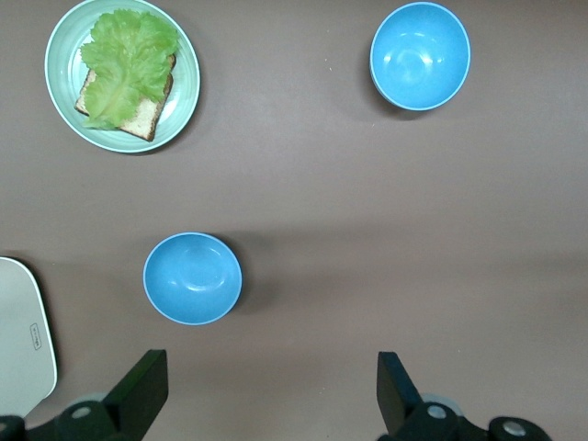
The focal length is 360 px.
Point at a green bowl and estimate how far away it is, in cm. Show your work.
Pixel: (66, 71)
Endpoints: (45, 76), (199, 76)
Size in the image = 199 − 45 = 154 px
Actual size ≈ 19.9 cm
Depth = focal length × actual size / size in the image = 360 × 19.9 / 154 = 46.5 cm
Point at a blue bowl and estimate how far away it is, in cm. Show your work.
Pixel: (421, 54)
Endpoints: (370, 56), (469, 56)
Size in the image = 469 − 370 = 99 px
Actual size ≈ 13.1 cm
Depth = focal length × actual size / size in the image = 360 × 13.1 / 99 = 47.6 cm
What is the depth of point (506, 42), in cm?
51.6
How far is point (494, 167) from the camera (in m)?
0.55
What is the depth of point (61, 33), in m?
0.46
